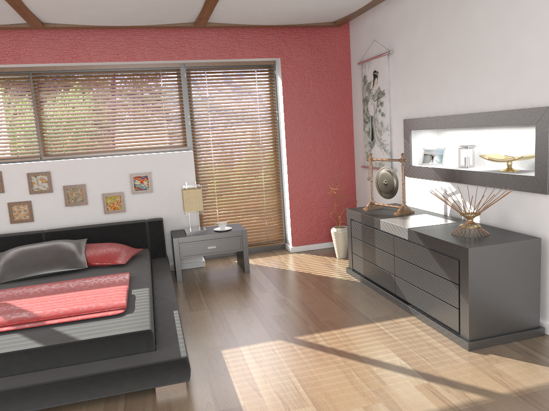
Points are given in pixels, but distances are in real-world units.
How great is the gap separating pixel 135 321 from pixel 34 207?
2.37 metres

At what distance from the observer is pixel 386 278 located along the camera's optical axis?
368 cm

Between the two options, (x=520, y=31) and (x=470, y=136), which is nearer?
(x=520, y=31)

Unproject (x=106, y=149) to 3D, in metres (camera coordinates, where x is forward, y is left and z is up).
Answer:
(4.88, 1.72, 0.58)

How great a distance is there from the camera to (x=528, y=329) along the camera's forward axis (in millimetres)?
2869

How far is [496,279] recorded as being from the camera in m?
2.76

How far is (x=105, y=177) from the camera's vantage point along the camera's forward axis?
4.59 metres

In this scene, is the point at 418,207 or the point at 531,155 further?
the point at 418,207

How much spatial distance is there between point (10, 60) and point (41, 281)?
212 centimetres

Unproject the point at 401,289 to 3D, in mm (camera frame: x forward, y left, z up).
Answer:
(3478, -928, -614)

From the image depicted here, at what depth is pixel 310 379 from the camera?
256 centimetres

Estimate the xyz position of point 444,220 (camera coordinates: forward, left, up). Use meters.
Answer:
(3.48, -1.24, -0.11)

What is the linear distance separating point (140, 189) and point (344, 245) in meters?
2.12

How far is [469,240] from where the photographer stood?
2.87 metres

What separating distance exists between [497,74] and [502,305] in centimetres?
148

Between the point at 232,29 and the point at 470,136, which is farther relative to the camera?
the point at 232,29

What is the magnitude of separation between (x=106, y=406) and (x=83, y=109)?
10.5 ft

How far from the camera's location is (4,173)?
14.3 feet

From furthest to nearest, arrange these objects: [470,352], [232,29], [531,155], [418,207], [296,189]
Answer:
[296,189] > [232,29] > [418,207] > [531,155] > [470,352]

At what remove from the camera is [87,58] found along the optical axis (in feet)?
14.8

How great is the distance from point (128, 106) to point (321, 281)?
8.61ft

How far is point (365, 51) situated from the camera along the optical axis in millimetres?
4834

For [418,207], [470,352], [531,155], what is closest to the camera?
[470,352]
